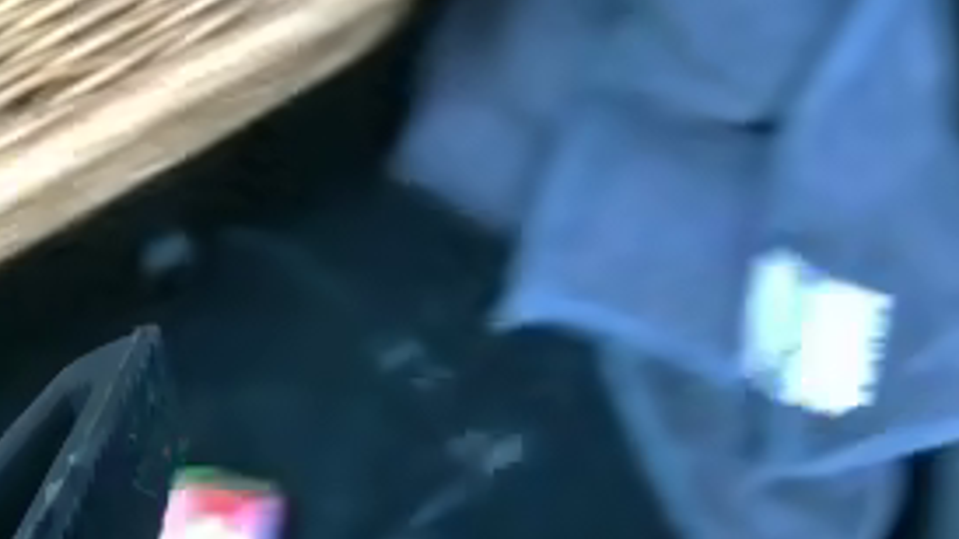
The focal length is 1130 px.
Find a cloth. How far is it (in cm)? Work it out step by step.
Location: (687, 110)
Edge pixels: (543, 323), (946, 3)
Size in the image = sqrt((946 - 543)^2 + (323 - 3)^2) = 515 px
Actual size ≈ 10.3 cm
Depth = focal length * actual size / size in the image = 1130 * 10.3 / 515 = 22.6 cm
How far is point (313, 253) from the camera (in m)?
0.26
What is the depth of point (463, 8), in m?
0.26
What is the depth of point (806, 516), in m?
0.27
